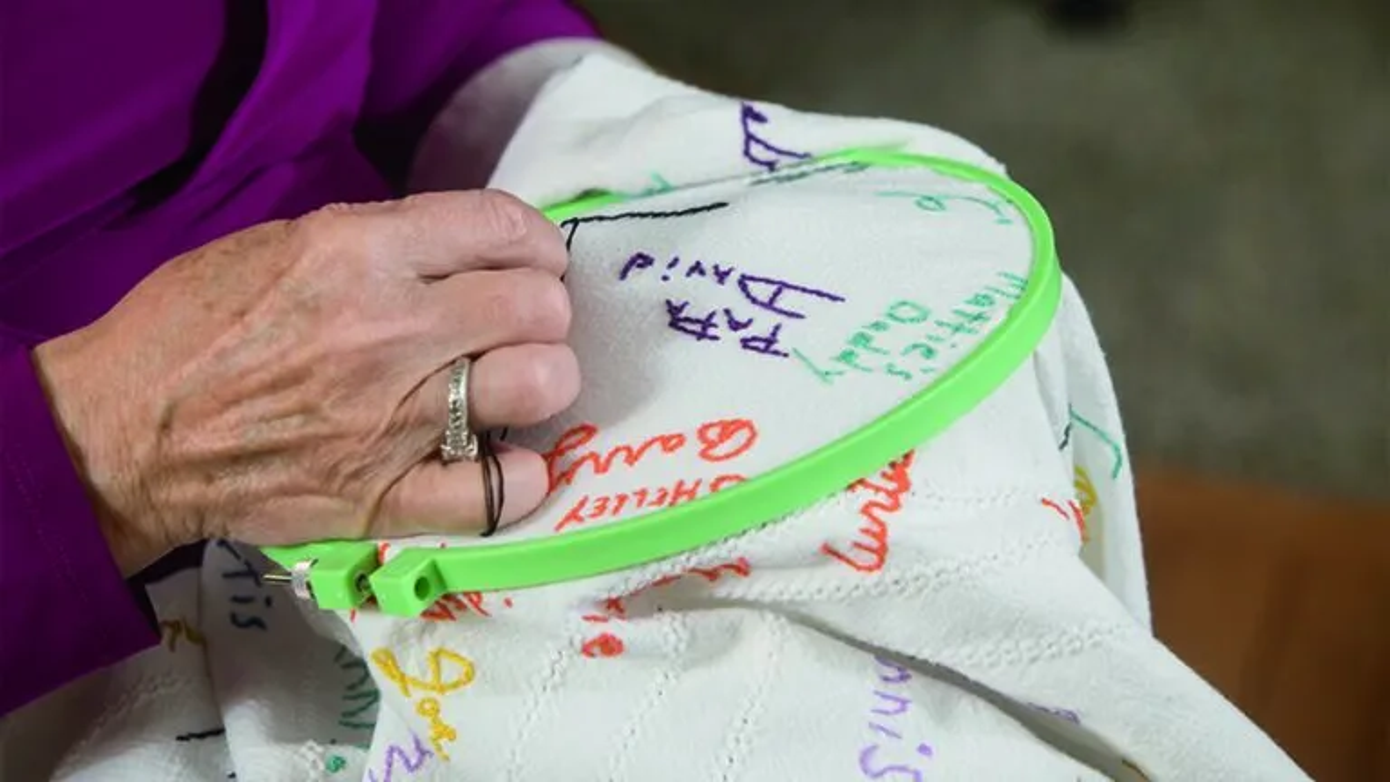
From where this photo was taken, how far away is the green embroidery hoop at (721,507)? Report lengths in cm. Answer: Close to 51.3 centimetres.
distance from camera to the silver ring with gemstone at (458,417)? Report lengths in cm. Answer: About 54.8 centimetres from the camera.
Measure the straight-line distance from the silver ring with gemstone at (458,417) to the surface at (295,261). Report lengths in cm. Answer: The distance is about 5.1 centimetres.
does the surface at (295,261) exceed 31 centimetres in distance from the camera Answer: yes
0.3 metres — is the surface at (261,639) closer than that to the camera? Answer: no
